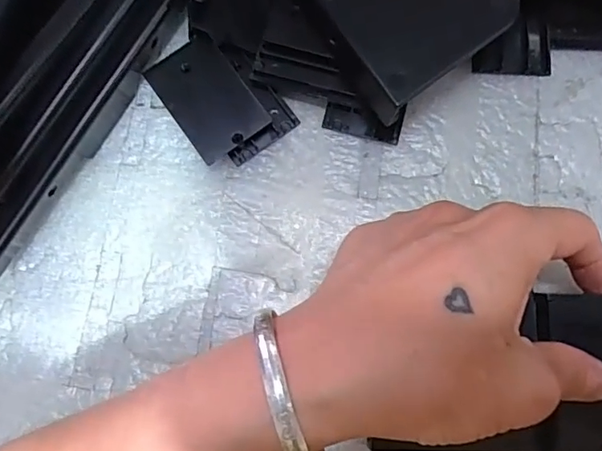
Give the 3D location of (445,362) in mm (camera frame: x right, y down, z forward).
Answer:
(39, 37, 139)

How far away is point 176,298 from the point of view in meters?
0.229

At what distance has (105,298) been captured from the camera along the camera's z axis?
0.232m

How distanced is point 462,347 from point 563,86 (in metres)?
0.161

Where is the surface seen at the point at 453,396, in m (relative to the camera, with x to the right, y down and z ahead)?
(0.041, 0.046, 0.140)

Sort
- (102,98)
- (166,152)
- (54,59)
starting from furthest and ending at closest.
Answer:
(166,152) → (102,98) → (54,59)

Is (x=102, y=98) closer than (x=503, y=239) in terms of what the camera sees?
No

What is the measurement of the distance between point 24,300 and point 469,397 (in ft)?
0.627

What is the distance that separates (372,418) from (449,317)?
0.114ft

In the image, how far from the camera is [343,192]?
23.6cm

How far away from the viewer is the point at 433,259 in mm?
156

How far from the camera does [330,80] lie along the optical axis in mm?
233

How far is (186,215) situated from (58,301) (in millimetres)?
68

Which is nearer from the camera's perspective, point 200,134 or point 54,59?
point 54,59

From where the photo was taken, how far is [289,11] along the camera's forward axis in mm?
237

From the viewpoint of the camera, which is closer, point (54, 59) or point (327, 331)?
point (327, 331)

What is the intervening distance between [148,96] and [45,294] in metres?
0.103

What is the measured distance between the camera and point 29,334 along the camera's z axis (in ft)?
0.739

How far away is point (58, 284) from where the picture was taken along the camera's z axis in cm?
23.1

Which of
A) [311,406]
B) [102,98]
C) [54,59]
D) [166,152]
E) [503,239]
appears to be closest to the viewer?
[311,406]

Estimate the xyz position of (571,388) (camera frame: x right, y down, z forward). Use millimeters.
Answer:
(95, 57, 182)

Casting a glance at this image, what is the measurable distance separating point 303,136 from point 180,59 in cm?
6.8

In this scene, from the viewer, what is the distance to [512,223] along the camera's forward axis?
16.3 cm
